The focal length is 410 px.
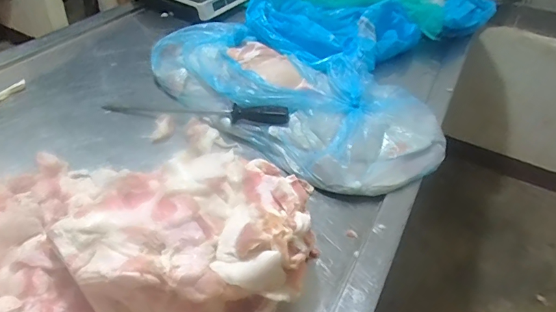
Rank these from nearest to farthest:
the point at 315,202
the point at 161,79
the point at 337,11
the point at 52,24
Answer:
the point at 315,202
the point at 161,79
the point at 337,11
the point at 52,24

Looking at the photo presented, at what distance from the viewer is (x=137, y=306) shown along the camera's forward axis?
515 mm

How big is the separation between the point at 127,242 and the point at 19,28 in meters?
2.282

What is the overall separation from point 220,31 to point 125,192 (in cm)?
57.1

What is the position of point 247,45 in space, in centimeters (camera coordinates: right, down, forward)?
(-7.4, -26.8, 99.6)

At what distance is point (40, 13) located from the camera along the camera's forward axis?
217.2 centimetres

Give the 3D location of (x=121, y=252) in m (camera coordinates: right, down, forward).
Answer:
(-0.196, 0.121, 0.513)

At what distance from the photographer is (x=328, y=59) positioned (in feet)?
3.051

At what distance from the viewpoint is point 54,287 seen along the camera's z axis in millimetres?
559

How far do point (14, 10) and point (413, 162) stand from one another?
2337 millimetres

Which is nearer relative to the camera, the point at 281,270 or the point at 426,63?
the point at 281,270

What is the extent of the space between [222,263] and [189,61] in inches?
23.05

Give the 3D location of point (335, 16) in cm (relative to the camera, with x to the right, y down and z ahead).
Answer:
(19.3, -46.5, 137.1)

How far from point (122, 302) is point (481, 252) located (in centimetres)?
155.1

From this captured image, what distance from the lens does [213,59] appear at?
94.4cm

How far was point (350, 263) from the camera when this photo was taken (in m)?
0.657

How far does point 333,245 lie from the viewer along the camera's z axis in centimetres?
67.8

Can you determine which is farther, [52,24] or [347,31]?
[52,24]

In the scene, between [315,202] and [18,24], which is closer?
[315,202]

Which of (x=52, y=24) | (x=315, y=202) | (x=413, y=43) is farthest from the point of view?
(x=52, y=24)

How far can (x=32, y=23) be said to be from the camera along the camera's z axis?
2.195 meters

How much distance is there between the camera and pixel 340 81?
890 millimetres

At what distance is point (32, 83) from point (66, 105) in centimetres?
11.1
